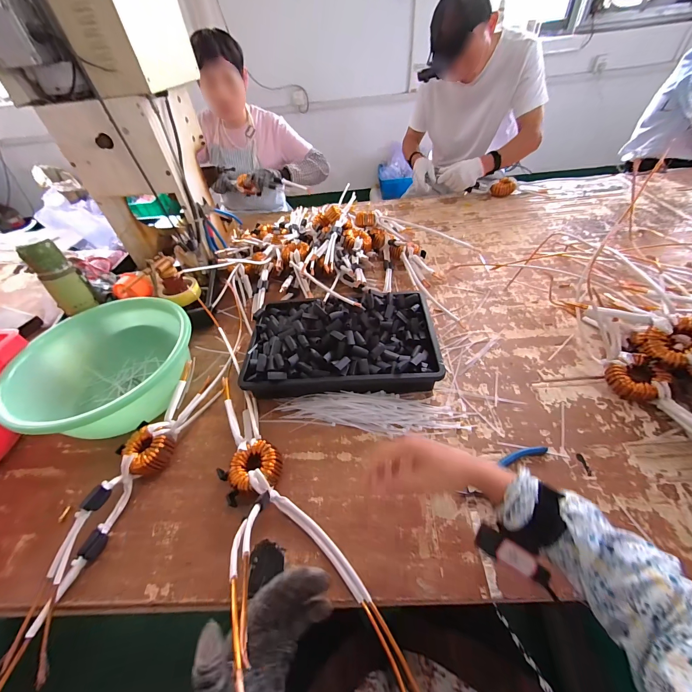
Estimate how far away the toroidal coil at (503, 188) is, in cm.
109.2
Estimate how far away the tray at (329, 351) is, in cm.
61.0
